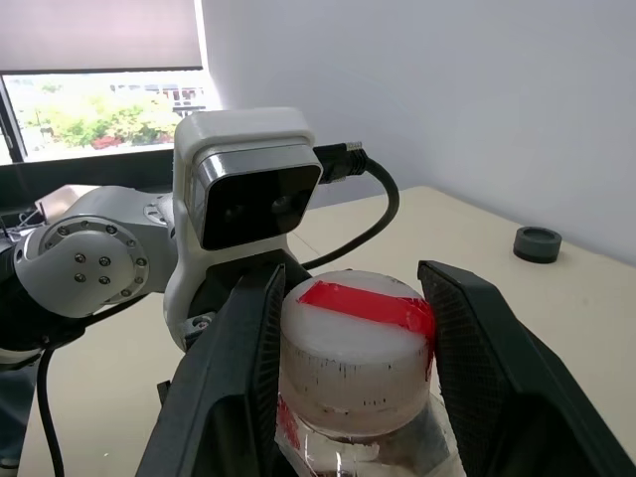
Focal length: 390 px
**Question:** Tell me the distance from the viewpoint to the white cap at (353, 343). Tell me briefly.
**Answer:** Around 8.2 centimetres.

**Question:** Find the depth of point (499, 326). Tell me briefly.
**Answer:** Roughly 6.7 centimetres from the viewpoint.

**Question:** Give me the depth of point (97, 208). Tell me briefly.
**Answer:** 21.0 centimetres from the camera.

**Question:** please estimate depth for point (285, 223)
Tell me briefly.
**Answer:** It's roughly 15.5 centimetres from the lens.

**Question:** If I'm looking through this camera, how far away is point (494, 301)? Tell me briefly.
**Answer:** Estimated at 7.3 centimetres.

